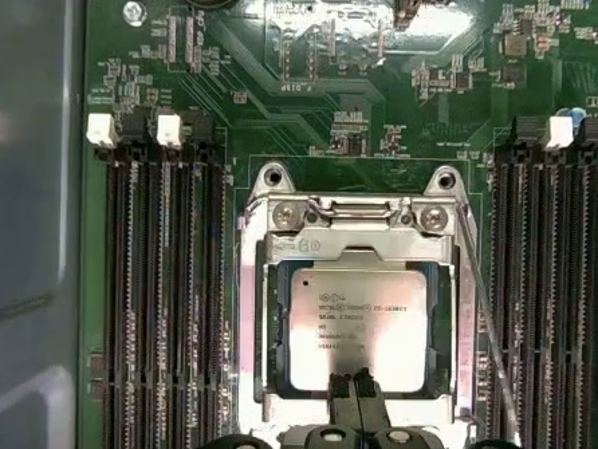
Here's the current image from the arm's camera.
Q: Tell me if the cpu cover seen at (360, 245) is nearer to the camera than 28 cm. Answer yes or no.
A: Yes
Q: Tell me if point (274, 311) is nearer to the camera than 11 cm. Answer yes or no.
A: No
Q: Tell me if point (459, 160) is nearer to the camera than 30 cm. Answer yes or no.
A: Yes
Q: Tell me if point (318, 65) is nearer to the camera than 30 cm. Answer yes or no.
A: Yes
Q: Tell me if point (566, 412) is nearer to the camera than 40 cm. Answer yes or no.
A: Yes
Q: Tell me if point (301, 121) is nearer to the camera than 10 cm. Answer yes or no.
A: No
